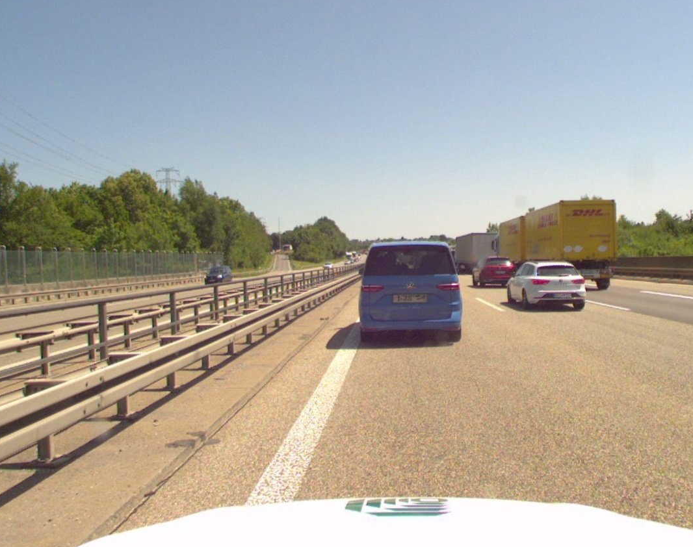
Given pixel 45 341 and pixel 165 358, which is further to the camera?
pixel 45 341

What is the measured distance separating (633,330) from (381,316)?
547cm

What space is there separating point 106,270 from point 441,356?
49812 millimetres

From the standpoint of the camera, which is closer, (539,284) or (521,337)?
(521,337)

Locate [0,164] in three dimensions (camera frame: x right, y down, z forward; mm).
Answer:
(-41702, -13193, 79669)

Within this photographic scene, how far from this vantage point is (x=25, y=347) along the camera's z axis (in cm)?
904

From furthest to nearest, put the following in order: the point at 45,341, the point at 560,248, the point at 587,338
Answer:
the point at 560,248 > the point at 587,338 > the point at 45,341

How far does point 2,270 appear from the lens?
133ft

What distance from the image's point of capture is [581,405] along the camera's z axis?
633cm

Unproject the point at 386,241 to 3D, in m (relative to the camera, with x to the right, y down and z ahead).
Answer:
(0.78, -0.59, 11.50)

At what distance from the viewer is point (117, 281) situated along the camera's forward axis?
5613cm

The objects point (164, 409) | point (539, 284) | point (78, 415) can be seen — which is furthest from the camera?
point (539, 284)

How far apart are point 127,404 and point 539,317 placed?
463 inches

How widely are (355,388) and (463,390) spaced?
1276mm

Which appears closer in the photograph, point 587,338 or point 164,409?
point 164,409

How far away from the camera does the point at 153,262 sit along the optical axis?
64.6 metres

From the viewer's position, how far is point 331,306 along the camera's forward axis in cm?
1946

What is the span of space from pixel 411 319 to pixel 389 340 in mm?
1079

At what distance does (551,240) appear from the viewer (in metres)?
29.3

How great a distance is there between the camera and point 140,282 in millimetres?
57996

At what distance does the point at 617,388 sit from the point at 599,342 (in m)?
4.09

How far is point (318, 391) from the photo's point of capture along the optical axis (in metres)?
7.44

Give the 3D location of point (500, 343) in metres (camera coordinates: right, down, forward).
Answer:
(2.73, 1.22, 10.91)
